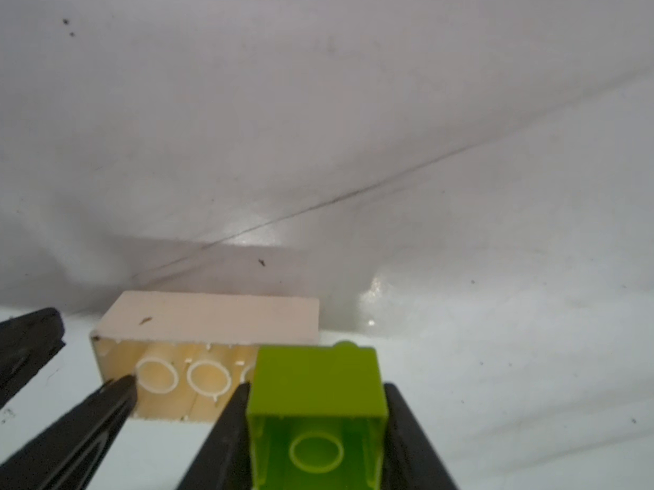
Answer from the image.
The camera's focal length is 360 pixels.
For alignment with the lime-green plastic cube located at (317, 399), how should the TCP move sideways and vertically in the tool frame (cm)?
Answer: The planar move that aligns the end effector with the lime-green plastic cube located at (317, 399) is 0.0 cm to the left and 1.4 cm up.
